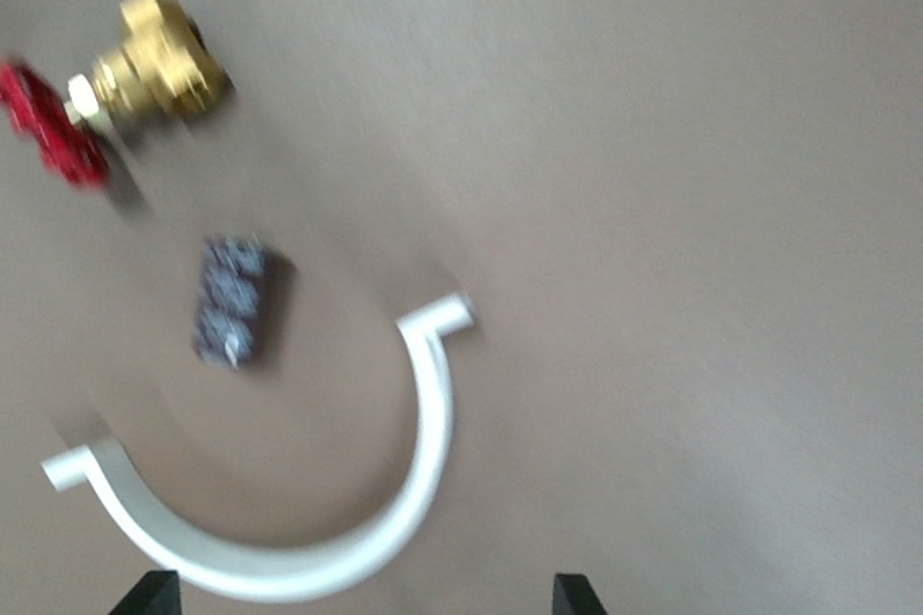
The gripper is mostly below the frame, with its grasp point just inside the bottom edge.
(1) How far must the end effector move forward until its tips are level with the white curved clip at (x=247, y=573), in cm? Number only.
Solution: 10.7
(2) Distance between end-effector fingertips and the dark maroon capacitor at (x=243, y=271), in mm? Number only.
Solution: 139
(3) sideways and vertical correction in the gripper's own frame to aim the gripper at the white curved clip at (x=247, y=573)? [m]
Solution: 0.059 to the left; 0.036 down
